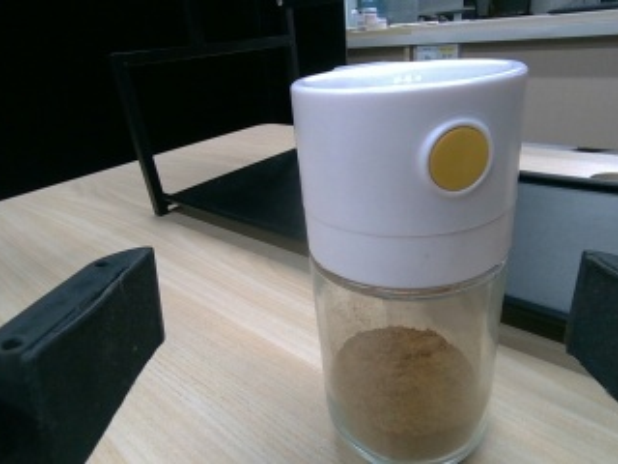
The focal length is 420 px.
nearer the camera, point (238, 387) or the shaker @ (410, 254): the shaker @ (410, 254)
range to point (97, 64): 111.0 cm
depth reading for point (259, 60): 138.2 cm
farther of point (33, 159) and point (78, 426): point (33, 159)
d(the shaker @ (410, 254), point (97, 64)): 124.2 cm
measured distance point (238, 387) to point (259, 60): 135.1 cm
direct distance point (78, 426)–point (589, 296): 9.7 cm
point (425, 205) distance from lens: 9.7 cm
